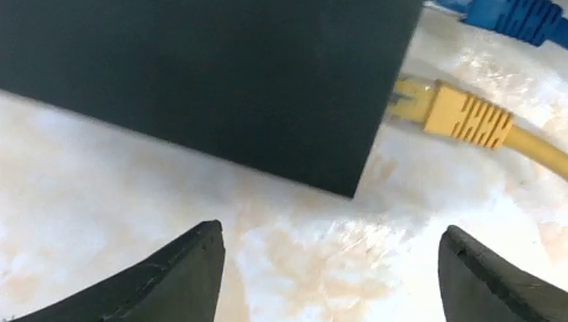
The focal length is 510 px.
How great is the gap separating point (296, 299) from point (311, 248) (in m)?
0.02

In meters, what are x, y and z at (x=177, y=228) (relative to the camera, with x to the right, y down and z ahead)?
(-0.035, 0.023, 0.171)

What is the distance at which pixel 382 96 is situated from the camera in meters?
0.12

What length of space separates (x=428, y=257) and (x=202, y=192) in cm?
7.7

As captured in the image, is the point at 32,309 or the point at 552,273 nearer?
the point at 552,273

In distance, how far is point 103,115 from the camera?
0.431ft

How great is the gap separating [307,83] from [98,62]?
5.1 centimetres

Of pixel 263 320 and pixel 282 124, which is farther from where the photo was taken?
pixel 263 320

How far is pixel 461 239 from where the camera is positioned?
0.13 metres

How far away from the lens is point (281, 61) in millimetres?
121

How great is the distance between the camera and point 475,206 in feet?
0.51

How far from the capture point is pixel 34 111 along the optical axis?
0.532 feet

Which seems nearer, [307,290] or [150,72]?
[150,72]

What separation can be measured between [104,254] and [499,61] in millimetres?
142

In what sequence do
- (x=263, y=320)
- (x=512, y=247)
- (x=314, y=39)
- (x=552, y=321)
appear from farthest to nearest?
(x=263, y=320), (x=512, y=247), (x=314, y=39), (x=552, y=321)

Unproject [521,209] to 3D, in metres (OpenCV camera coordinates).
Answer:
(0.075, 0.015, 0.153)

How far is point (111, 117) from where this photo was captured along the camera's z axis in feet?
0.43

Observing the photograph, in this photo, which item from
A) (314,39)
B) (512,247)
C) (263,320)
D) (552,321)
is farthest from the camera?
(263,320)

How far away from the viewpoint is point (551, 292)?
0.09 metres

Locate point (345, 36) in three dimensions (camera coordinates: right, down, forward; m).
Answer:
(0.014, -0.029, 0.117)

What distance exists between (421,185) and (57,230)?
4.81 inches

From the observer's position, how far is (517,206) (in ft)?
0.50
